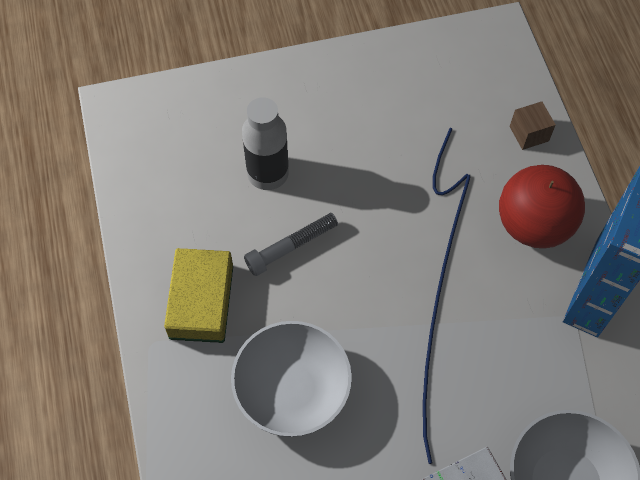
I want the depth gap: how far behind the cube near (532,125) is the surface at (547,28)? approx. 110.9cm
Depth reading at the sponge near (199,295)? approx. 91.1cm
From this vantage point, how far off is the surface at (634,266)? approx. 79.3cm
Range to the bolt near (288,244)? approx. 95.2cm
camera to the surface at (34,361) distance pls approx. 175.5cm
